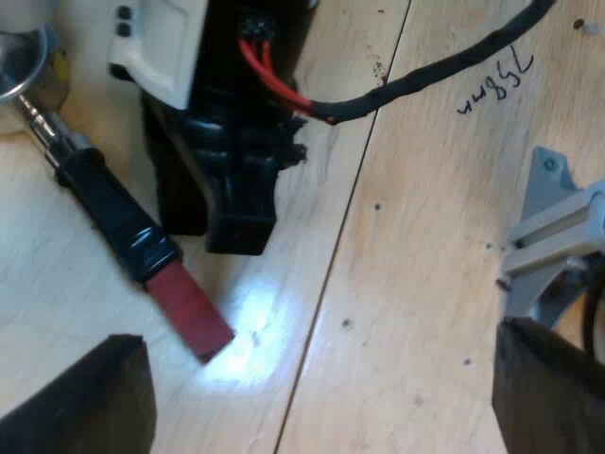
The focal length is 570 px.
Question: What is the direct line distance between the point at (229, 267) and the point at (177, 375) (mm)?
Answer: About 60 mm

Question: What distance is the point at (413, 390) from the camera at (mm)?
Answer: About 305 mm

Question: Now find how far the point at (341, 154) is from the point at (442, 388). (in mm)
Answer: About 141 mm

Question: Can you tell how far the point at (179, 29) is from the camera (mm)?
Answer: About 182 mm

